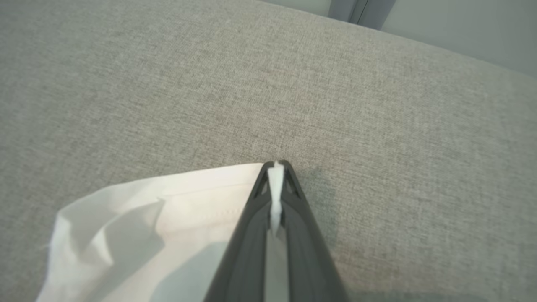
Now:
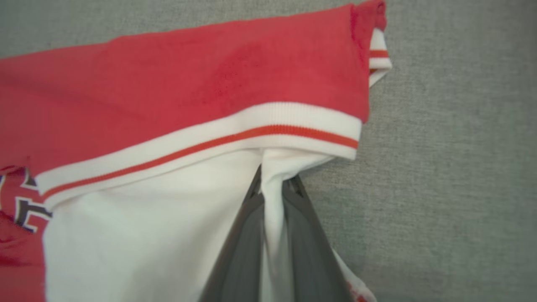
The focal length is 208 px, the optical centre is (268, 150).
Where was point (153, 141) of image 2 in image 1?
out of view
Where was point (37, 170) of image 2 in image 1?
out of view
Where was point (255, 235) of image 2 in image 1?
on the gripper
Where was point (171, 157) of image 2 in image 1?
out of view
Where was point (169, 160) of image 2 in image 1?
out of view
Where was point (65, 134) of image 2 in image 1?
out of view
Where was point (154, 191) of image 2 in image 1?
out of view
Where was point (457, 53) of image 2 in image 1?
out of view
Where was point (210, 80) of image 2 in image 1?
out of view
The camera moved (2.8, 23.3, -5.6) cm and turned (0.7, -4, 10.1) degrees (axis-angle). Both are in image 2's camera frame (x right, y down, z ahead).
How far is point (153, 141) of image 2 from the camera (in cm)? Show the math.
In image 1: out of view, so can't triangulate
Estimated depth ≈ 10.4 cm
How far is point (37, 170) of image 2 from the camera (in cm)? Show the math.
In image 1: out of view, so can't triangulate
Estimated depth ≈ 11.1 cm
